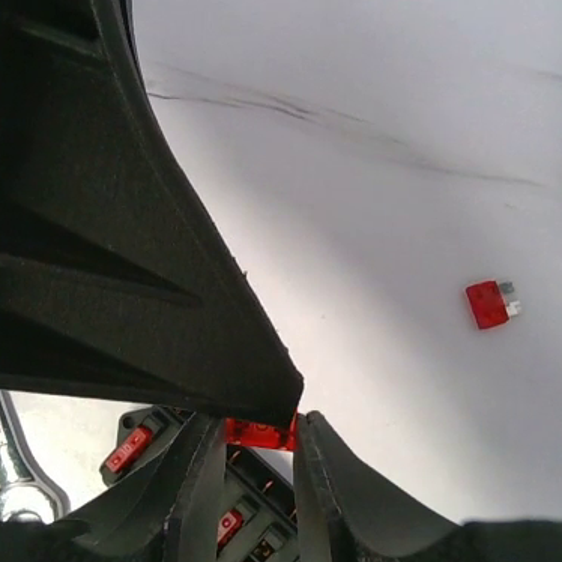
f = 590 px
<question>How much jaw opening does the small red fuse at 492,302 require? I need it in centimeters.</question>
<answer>1.6 cm</answer>
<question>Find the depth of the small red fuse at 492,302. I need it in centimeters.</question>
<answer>24.1 cm</answer>
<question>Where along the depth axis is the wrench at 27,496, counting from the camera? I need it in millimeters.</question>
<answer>260 mm</answer>
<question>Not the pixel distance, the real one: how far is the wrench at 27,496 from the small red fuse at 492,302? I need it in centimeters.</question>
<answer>21.6 cm</answer>
